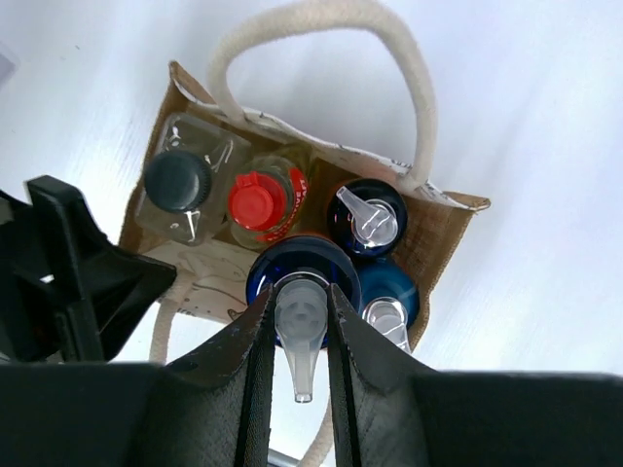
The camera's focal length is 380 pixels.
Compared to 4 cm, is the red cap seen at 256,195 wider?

no

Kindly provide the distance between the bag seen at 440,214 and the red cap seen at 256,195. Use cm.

14 cm

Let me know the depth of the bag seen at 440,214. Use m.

0.26 m

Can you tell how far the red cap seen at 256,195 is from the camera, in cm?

19 cm

